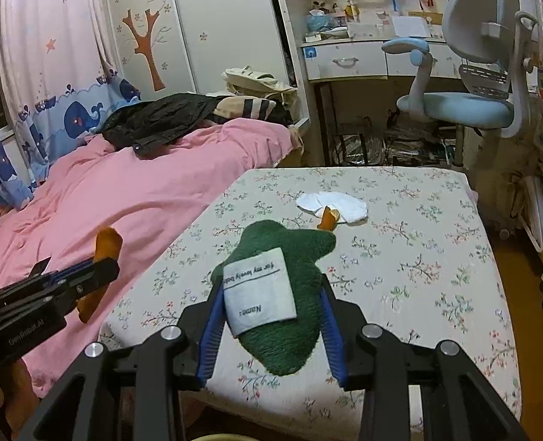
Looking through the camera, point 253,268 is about 109 millimetres away.
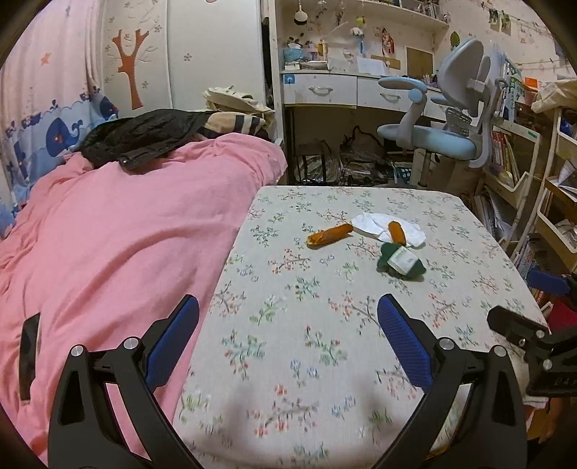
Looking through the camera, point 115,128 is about 793 millimetres away.
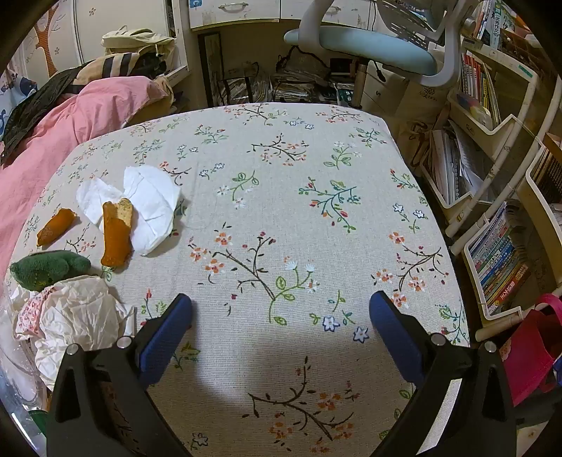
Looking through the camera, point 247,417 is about 76 millimetres away.
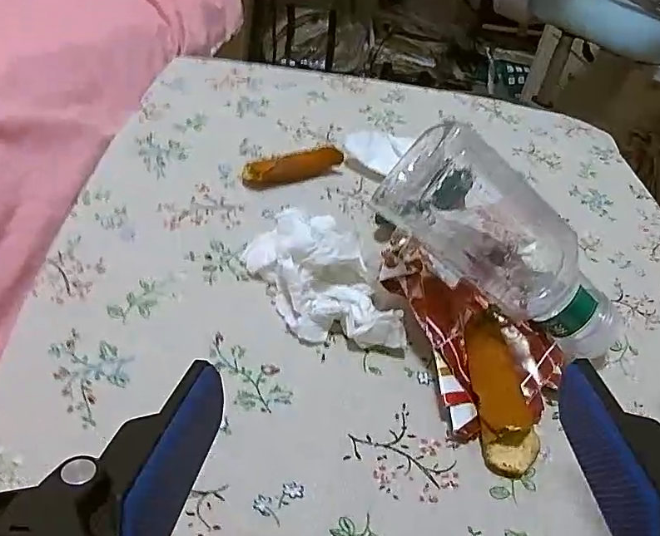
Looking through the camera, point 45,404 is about 208 millimetres away.
